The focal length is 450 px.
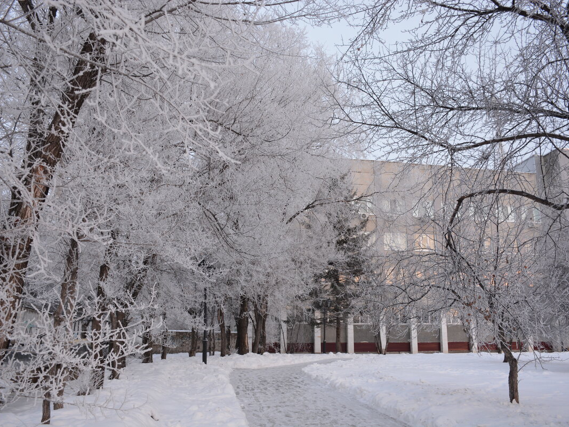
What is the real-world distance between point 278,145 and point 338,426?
531cm

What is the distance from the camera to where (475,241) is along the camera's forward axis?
507 centimetres

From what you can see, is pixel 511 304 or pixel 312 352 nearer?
pixel 511 304

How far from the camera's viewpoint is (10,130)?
4405mm

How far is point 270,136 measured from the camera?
347 inches

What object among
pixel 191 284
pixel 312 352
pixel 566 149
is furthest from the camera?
pixel 312 352

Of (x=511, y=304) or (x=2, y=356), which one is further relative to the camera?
(x=511, y=304)

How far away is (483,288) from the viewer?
5796 mm

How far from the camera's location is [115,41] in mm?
2330

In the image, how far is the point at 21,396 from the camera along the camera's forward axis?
13.5ft

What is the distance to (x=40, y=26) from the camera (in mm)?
3810

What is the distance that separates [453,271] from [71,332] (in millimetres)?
4216

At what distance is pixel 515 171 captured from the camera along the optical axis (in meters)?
5.22

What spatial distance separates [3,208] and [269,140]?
467 cm

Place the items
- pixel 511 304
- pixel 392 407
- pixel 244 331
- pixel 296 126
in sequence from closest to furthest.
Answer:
pixel 511 304
pixel 392 407
pixel 296 126
pixel 244 331

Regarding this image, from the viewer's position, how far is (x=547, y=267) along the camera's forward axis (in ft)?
28.6

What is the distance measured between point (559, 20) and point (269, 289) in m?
19.0

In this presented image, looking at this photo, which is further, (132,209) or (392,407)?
(392,407)

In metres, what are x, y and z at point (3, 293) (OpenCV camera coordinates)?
(-2.31, 0.66, 3.70)

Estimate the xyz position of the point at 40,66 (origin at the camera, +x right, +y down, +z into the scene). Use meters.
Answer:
(-2.37, -1.42, 4.36)

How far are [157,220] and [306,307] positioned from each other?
19.4 metres

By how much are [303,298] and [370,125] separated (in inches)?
825

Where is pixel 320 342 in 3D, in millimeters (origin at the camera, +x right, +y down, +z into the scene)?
(2588, 9314, 32251)
